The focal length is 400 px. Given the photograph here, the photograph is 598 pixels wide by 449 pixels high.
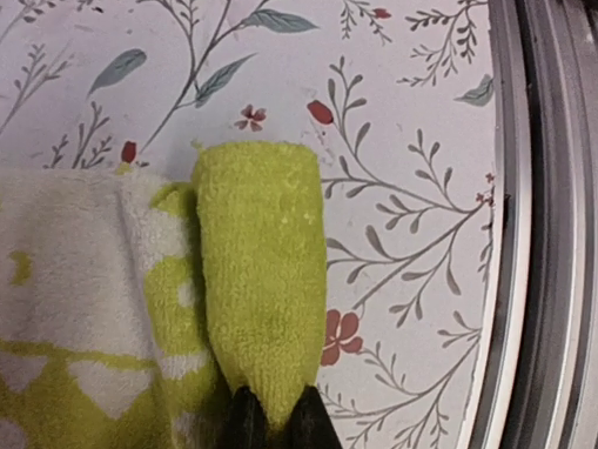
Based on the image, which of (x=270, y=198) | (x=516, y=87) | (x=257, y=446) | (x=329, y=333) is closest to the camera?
(x=257, y=446)

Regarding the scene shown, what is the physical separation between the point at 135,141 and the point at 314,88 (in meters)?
0.068

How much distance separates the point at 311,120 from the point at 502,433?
163mm

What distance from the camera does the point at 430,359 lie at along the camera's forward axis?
0.134 metres

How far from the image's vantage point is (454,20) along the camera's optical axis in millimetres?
165

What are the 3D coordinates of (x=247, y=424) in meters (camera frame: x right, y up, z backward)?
(-0.010, -0.042, -0.076)

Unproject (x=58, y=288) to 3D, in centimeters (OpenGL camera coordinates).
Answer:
(-7.1, -2.0, -10.3)

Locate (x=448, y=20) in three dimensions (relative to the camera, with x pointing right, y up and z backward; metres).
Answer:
(0.073, 0.096, -0.165)

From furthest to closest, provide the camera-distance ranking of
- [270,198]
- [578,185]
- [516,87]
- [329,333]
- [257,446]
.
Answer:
[516,87]
[578,185]
[329,333]
[270,198]
[257,446]

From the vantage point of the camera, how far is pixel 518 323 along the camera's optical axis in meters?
0.162

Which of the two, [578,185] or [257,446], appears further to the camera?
[578,185]

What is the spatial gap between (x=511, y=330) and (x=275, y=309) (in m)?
0.127

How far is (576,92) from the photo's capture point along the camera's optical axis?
0.175 meters

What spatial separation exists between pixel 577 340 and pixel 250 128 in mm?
167

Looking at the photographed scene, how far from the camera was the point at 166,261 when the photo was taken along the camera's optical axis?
0.330ft

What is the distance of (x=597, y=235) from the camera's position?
6.25 inches

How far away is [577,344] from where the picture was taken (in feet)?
0.479

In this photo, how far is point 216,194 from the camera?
95mm

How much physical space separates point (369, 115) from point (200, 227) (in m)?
0.080

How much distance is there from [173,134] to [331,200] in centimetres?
6.0

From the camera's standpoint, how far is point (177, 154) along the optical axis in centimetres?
13.1

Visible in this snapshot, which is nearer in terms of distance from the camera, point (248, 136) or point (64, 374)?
point (64, 374)

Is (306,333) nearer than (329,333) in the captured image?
Yes
